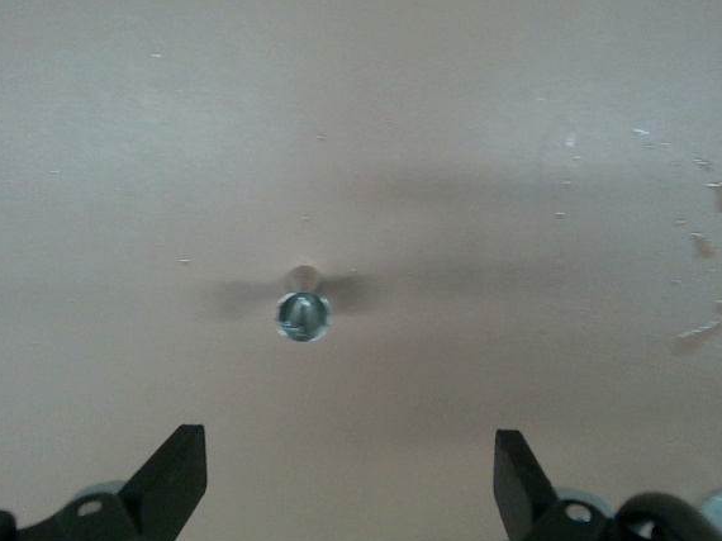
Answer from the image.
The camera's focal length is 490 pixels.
- 90 centimetres: is the point at <289, 393> farther than that from the camera?
- No
- How far off is the point at <289, 393> from the point at <207, 224>? [cm] Reply in plain English.
- Measured point to point, the point at <207, 224> and the point at <289, 393> are 21.3 centimetres apart.
- Check if the point at <500, 403> is closer to camera than the point at <395, 25>.
- No
- What is the distance between the camera and the point at <207, 224>? [cm] Reply in plain English.
- The camera is separated from the point at <207, 224> by 52.5 centimetres.
